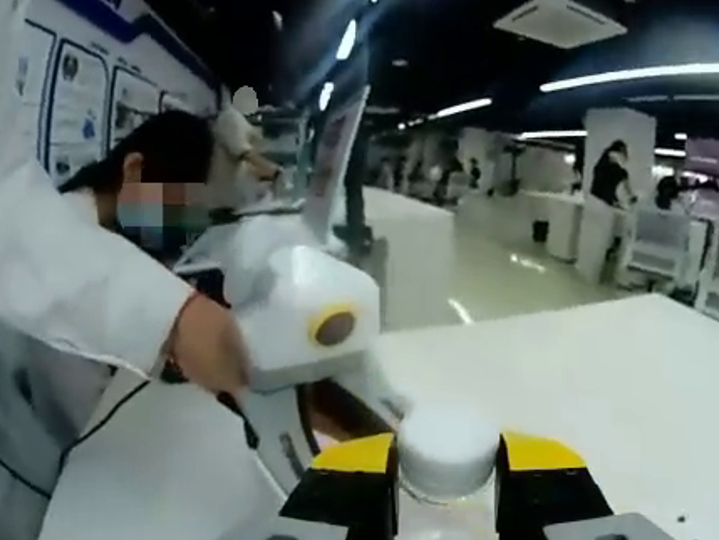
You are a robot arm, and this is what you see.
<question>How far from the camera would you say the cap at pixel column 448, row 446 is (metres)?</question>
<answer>Approximately 0.1 m.</answer>
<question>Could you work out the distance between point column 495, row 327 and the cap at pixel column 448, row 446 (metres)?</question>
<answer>Approximately 0.5 m.</answer>
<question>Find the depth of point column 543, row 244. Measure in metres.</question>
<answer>Approximately 4.3 m.</answer>
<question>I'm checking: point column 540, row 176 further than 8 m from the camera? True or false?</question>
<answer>False.</answer>
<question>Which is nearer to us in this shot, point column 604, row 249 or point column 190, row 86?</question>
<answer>Point column 604, row 249.</answer>
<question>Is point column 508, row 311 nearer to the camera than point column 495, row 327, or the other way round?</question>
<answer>Point column 495, row 327.</answer>
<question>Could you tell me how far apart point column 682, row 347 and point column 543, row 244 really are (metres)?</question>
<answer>Approximately 4.4 m.</answer>
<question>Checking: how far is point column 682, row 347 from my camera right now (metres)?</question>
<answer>Approximately 0.4 m.</answer>
